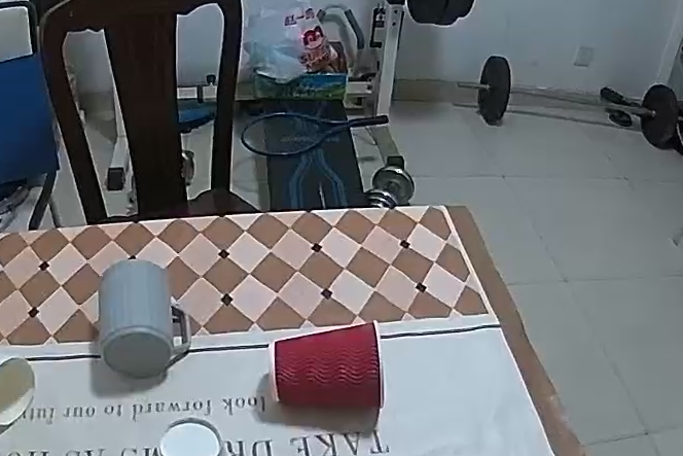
A crop window starts centred on the image; to bring it closer to the grey mug, should it slide right or left?
A. right B. left
Answer: B
Turning the image 90 degrees counterclockwise, in which half would the grey mug land, top or bottom?
A. top B. bottom
Answer: B
